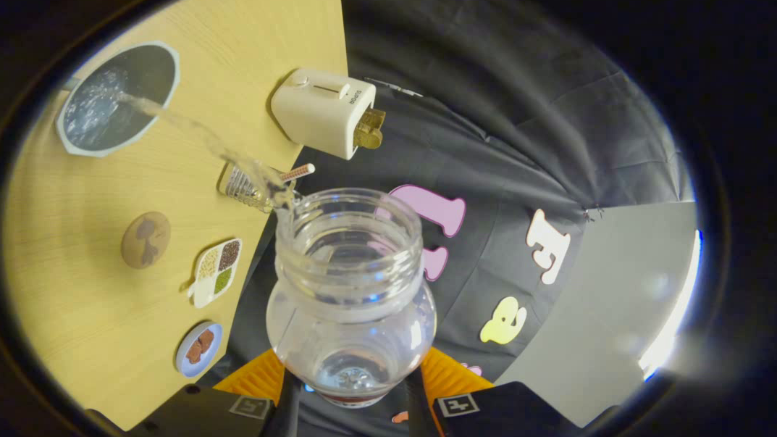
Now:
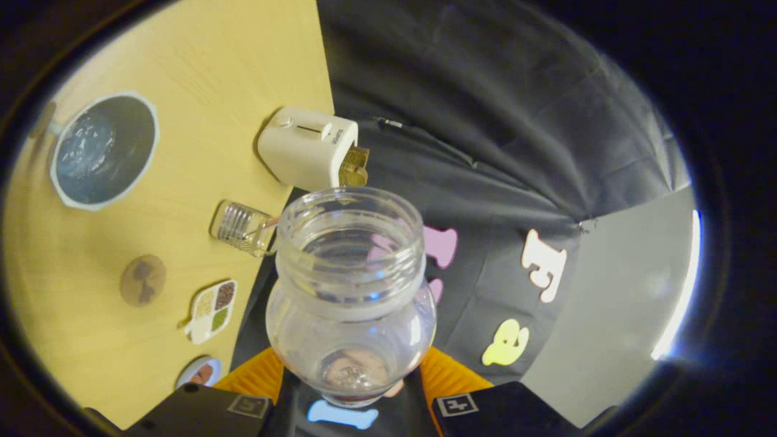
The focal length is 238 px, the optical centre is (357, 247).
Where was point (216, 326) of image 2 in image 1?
[219, 288]
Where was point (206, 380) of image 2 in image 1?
[207, 347]
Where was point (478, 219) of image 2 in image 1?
[486, 192]
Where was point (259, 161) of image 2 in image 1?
[272, 119]
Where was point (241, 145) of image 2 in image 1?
[254, 103]
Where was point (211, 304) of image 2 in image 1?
[215, 263]
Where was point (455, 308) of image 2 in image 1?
[458, 278]
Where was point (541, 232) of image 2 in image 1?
[547, 213]
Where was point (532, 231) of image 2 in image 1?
[539, 211]
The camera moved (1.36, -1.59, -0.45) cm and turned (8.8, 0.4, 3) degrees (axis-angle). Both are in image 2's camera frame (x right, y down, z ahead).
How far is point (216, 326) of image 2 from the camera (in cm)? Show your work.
In image 1: (219, 288)
Lens distortion: too large to triangulate
Estimated depth ≈ 45.0 cm
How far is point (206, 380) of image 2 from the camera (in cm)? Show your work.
In image 1: (207, 347)
Lens distortion: too large to triangulate
Estimated depth ≈ 40.1 cm
